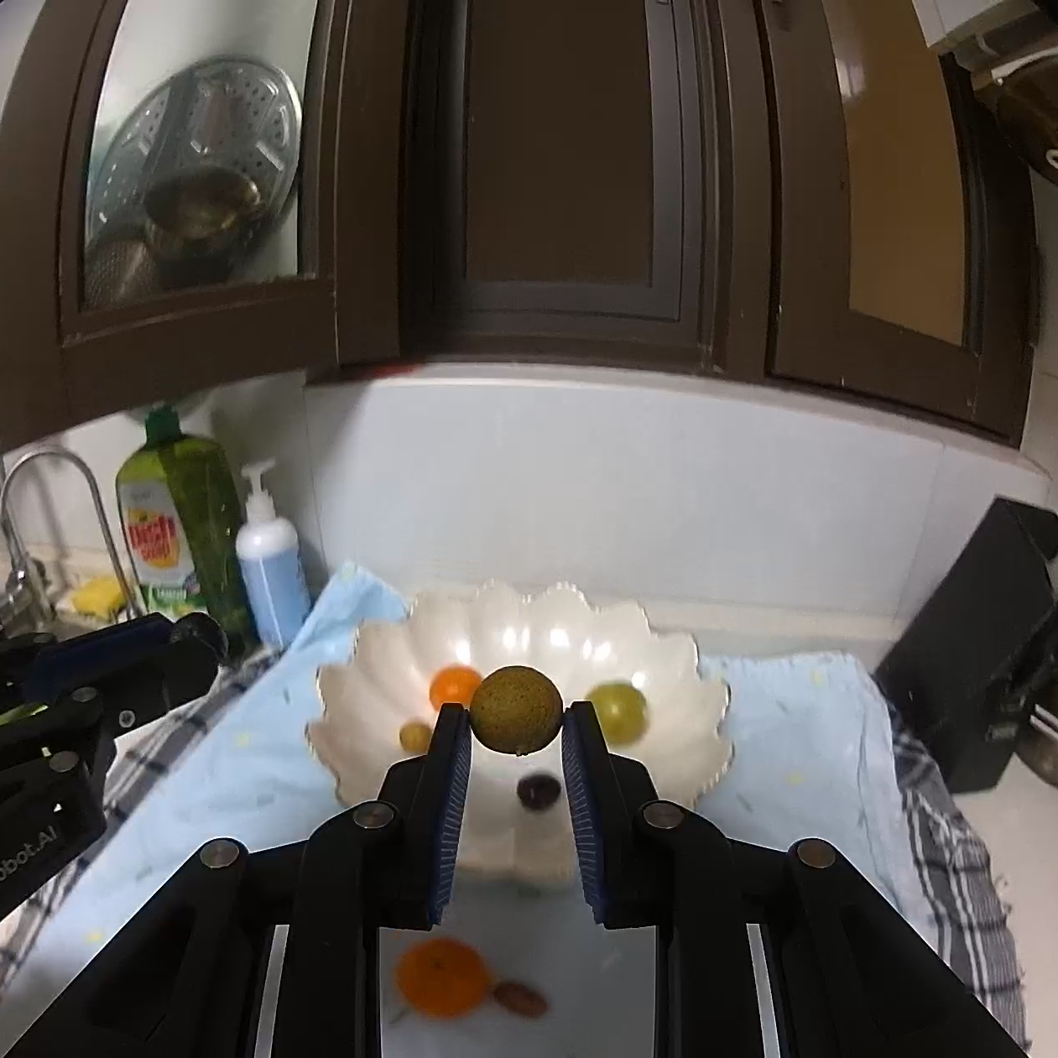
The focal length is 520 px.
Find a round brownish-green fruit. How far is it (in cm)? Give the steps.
Location: (516, 710)
Opposite edges: (507, 753), (524, 666)
Size in pixels = sqrt((524 - 507)**2 + (753 - 666)**2) = 89 px
Physical size ~ 2.1 cm
Distance = focal length * physical size / size in pixels = 520 * 2.1 / 89 = 12.3 cm
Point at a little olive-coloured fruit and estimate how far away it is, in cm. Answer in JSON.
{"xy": [413, 736], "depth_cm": 35.2}
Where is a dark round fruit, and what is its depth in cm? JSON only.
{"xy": [539, 789], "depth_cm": 30.9}
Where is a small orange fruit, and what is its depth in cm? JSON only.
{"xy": [455, 683], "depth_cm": 38.5}
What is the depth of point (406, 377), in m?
0.405
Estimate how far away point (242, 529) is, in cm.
42.5
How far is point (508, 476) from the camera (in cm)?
43.0
